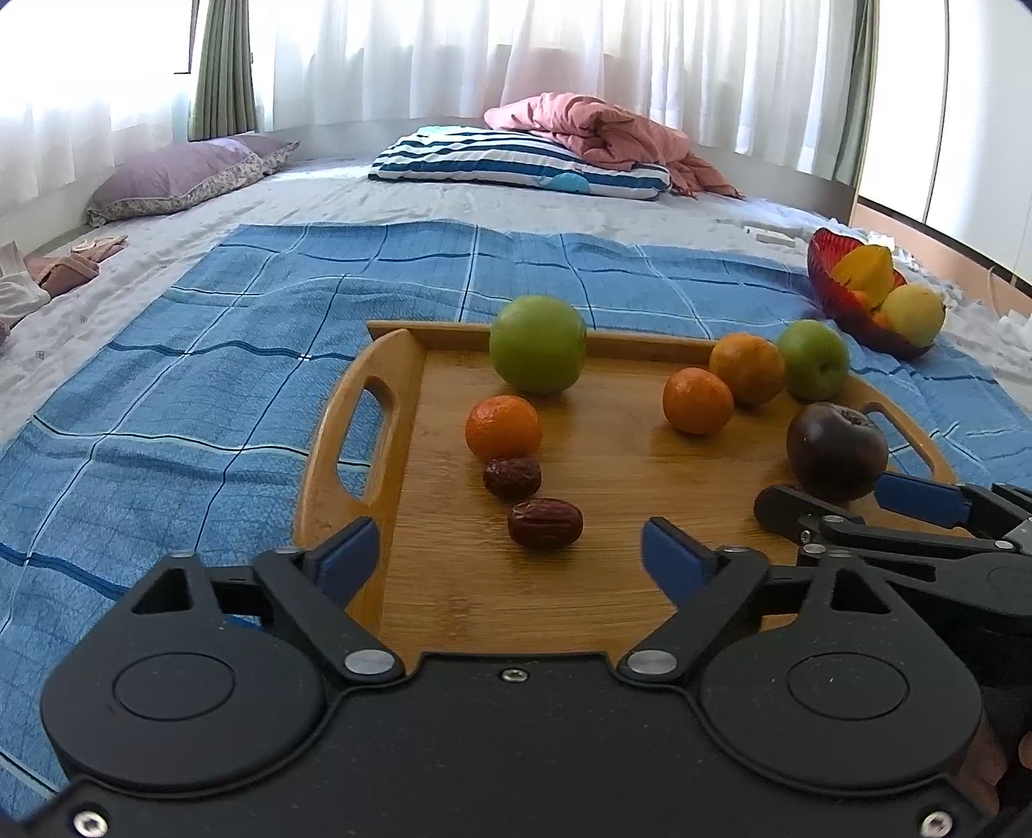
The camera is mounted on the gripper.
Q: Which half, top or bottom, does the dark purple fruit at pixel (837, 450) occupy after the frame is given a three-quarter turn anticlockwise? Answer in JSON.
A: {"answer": "bottom"}
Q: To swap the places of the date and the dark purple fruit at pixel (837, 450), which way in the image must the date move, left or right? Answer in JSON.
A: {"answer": "right"}
